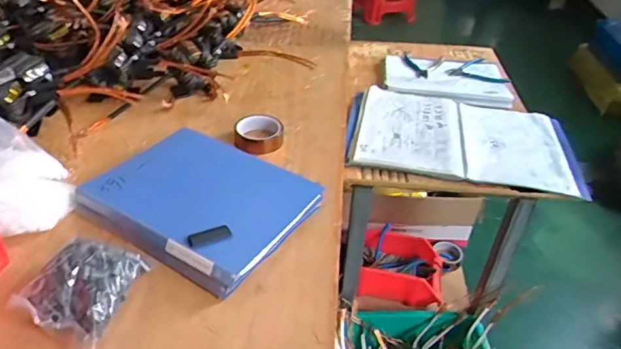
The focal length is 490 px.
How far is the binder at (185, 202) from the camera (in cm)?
77.5
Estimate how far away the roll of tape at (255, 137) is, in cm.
93.6
